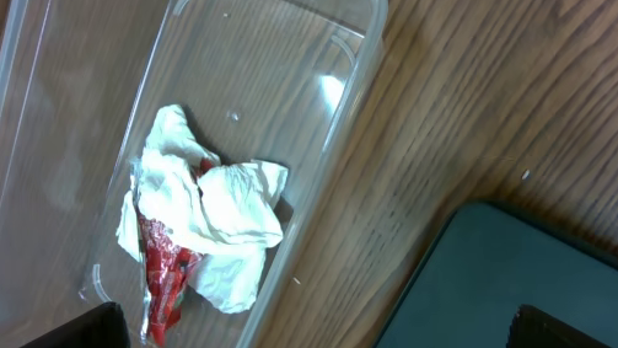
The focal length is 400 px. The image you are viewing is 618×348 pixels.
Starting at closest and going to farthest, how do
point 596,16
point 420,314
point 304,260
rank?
point 596,16, point 420,314, point 304,260

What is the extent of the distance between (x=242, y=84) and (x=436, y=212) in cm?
15.9

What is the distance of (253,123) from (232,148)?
0.025 meters

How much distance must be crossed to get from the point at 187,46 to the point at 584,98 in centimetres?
26.0

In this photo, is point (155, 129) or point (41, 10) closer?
point (41, 10)

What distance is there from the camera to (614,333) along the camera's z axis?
228mm

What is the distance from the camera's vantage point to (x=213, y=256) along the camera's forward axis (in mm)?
293

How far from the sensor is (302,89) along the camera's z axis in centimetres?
27.1

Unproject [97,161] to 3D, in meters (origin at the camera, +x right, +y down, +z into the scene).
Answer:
(-0.171, -0.010, 0.324)

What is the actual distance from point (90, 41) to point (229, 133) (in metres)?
0.107

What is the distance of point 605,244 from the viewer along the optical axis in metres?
0.229

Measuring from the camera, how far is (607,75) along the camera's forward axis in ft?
0.718

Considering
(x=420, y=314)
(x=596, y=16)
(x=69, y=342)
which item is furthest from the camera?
(x=420, y=314)

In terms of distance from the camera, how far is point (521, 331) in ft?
0.289

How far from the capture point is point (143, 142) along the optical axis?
0.315m

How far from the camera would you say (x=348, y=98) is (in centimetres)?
17.8

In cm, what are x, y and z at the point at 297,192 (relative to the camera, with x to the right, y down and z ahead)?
(-0.8, 1.3, 28.2)

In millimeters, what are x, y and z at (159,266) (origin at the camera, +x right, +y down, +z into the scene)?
(-105, 65, 281)

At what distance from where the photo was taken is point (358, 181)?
268 millimetres

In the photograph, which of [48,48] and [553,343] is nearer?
[553,343]

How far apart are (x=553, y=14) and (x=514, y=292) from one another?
0.543 feet

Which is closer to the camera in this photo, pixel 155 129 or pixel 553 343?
pixel 553 343

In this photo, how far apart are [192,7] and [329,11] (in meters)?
0.104
